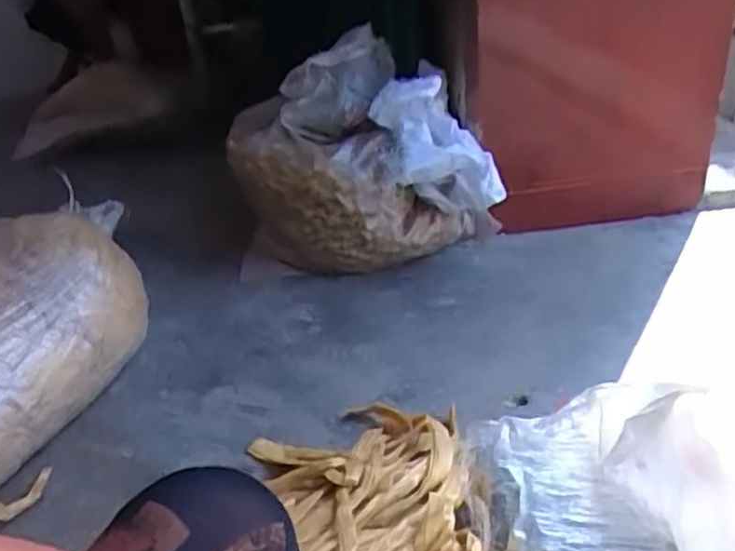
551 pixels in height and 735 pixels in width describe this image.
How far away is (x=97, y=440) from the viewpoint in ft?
3.301

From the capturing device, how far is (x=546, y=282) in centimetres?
126.7

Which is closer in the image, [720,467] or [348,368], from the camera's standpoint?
[720,467]

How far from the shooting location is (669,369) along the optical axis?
1225mm

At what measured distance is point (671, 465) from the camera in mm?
820

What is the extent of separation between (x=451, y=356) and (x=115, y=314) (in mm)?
540

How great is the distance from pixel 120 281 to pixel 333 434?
16.74 inches

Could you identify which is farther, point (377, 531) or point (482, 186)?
point (482, 186)

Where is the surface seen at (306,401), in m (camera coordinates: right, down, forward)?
(-0.095, 0.194, 1.107)

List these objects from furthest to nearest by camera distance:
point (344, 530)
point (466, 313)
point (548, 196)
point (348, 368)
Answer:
1. point (548, 196)
2. point (466, 313)
3. point (348, 368)
4. point (344, 530)

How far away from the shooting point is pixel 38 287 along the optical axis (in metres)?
1.056

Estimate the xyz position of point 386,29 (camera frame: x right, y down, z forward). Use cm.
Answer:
(3.5, -46.7, 136.5)

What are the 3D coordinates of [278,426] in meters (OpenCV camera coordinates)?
(-0.132, 0.224, 1.066)

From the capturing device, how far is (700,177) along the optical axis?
1.605m

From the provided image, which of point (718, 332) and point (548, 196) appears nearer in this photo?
point (718, 332)

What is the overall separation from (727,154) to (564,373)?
98.9 cm

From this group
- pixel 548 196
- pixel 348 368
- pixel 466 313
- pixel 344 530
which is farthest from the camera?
pixel 548 196

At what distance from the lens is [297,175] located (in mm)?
1343

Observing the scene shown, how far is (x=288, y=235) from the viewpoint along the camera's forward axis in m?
1.405

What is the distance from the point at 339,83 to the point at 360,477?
791 millimetres

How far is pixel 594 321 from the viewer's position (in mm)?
1198

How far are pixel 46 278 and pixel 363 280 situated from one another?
1.859 ft

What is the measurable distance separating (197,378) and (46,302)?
26.0 centimetres
